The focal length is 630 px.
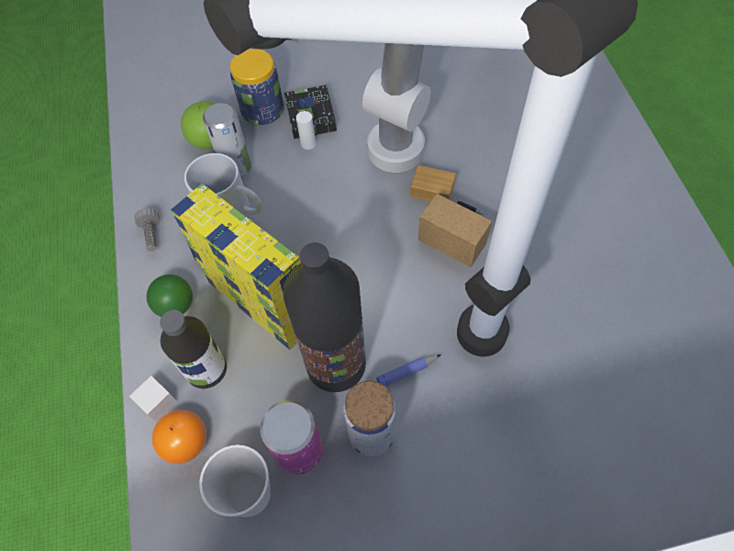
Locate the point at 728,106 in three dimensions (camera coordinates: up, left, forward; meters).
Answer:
(0.641, -1.371, 2.387)

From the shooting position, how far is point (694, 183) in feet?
7.282

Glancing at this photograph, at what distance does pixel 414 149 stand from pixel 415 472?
1.732 feet

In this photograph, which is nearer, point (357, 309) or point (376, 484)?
point (357, 309)

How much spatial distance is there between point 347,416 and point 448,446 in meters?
0.183

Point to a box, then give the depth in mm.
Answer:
(453, 230), 949 mm

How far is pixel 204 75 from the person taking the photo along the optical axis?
3.990 ft

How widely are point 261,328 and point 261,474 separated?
22.2 centimetres

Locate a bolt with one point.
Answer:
(148,223)

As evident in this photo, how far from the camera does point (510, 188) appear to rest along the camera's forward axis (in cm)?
61.0

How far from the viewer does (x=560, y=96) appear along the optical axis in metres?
0.490

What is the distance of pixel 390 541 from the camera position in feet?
2.642

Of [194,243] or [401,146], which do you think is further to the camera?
[401,146]

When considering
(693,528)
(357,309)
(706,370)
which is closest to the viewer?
(357,309)

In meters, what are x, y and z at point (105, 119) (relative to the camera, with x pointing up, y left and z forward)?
(0.603, 1.013, 2.445)

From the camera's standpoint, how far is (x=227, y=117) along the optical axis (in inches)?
38.73

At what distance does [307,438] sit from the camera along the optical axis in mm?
750

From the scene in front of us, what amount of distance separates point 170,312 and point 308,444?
0.237 m

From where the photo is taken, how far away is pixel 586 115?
1.140 meters
